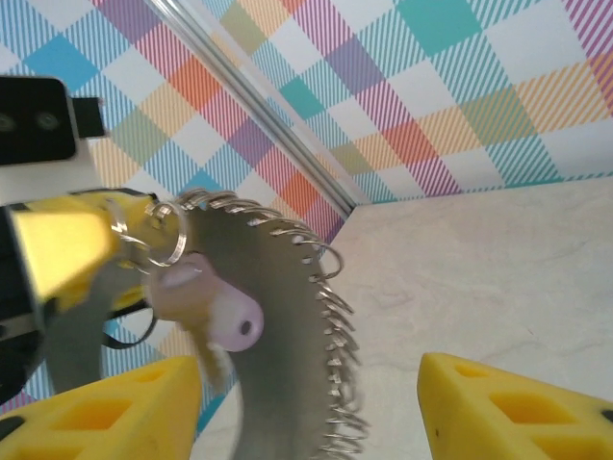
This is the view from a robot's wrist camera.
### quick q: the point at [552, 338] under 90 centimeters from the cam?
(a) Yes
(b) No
(a)

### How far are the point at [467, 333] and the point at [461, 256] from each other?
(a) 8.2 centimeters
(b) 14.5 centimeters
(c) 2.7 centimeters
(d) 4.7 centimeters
(b)

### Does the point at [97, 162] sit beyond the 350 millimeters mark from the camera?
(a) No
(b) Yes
(b)

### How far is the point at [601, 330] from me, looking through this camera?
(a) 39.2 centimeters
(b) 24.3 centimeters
(a)

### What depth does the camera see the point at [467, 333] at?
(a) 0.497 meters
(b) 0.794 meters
(a)

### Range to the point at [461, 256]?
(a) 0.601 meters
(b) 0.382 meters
(a)

